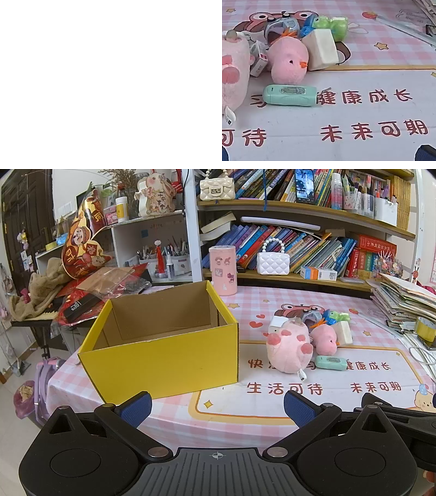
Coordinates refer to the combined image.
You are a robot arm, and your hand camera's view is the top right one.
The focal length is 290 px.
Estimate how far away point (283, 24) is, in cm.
48.2
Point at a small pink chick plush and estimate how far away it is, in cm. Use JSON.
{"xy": [288, 64], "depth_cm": 37.8}
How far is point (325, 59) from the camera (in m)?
0.405
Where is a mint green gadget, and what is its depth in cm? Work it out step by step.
Location: (290, 95)
Edges: (263, 94), (316, 96)
Apparent size = sqrt((316 - 263)**2 + (96 - 94)**2) = 53 px
Real size ~ 6.8 cm
Depth = focal length * real size / apparent size = 290 * 6.8 / 53 = 37.2 cm
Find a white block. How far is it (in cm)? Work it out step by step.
Location: (323, 48)
Edges: (315, 29), (325, 67)
Apparent size = sqrt((325 - 315)**2 + (67 - 29)**2) = 39 px
Real size ~ 5.7 cm
Depth = focal length * real size / apparent size = 290 * 5.7 / 39 = 42.4 cm
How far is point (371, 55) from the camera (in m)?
0.489
